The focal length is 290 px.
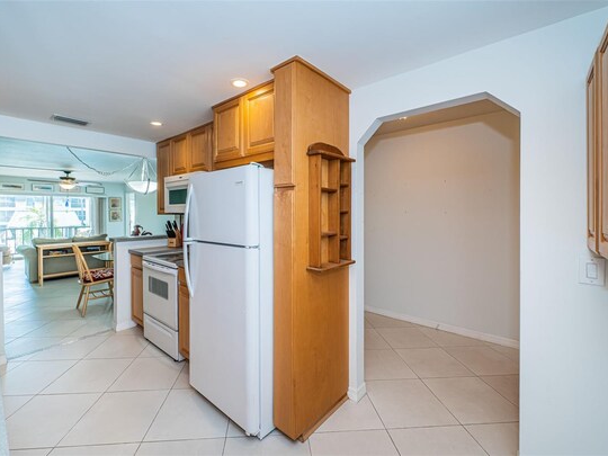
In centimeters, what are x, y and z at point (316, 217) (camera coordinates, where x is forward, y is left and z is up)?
(177, -7, 6)

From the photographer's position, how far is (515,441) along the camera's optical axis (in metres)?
1.76

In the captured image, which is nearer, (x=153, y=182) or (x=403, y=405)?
(x=403, y=405)

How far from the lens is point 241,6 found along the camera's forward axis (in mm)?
1254

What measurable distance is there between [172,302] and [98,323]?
166cm

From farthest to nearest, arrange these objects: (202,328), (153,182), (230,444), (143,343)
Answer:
(153,182) > (143,343) > (202,328) > (230,444)

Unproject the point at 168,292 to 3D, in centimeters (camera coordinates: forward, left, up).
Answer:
(251, 124, -58)

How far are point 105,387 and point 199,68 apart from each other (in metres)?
2.41

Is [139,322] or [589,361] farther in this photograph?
[139,322]

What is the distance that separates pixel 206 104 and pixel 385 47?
1451 mm

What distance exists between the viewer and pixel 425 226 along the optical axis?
3.47 meters

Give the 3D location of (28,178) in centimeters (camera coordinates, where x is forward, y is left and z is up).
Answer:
(696, 718, 129)

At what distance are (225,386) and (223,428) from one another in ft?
0.83

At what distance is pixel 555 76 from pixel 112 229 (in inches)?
396

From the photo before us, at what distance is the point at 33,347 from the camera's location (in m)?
2.66

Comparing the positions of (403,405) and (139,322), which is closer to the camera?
(403,405)

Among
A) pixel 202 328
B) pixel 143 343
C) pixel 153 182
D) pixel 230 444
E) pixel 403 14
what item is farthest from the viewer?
pixel 153 182

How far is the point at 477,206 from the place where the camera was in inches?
124

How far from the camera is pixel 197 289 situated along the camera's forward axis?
78.0 inches

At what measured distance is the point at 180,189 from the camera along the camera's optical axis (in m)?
2.96

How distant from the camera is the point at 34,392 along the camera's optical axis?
78.3 inches

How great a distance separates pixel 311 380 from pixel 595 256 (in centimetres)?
156

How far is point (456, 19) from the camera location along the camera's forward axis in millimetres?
1404
